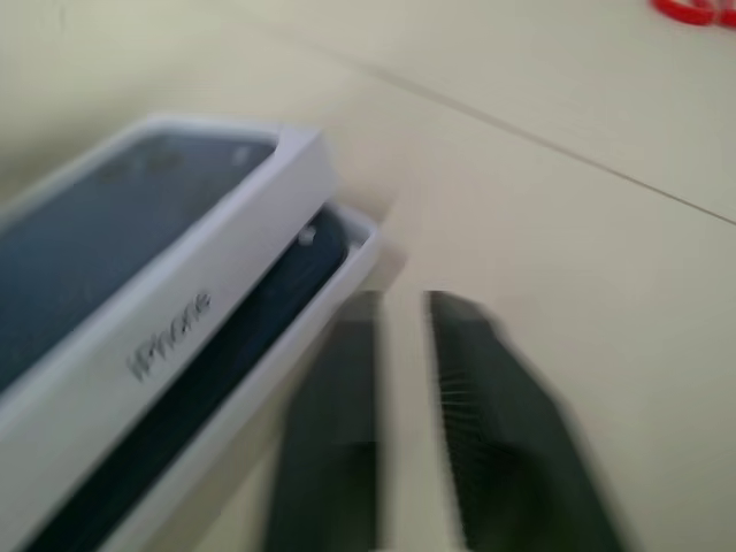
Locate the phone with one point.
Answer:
[247,312]

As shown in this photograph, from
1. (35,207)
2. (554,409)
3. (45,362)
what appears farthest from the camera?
(35,207)

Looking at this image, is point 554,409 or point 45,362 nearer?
point 554,409

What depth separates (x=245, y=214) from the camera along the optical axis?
137 mm

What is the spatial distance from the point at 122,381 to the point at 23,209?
10.2 centimetres

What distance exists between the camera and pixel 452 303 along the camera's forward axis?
0.087 metres

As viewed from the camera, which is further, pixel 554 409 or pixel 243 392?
pixel 243 392

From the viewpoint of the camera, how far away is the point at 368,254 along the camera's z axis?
17.9 cm

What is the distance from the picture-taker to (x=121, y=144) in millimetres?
191

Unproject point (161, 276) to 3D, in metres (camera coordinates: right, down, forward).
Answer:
(-0.052, 0.000, 0.118)

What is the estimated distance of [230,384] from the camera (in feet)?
0.454

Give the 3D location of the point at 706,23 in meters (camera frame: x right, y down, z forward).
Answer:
(0.261, -0.190, 0.341)

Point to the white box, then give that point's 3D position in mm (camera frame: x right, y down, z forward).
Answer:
[335,282], at (-10, 3, 166)

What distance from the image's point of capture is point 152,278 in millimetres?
119

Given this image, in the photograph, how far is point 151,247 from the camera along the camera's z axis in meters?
0.128

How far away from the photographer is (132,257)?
12.8 cm

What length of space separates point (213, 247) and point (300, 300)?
40 mm

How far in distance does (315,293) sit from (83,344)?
7.6cm
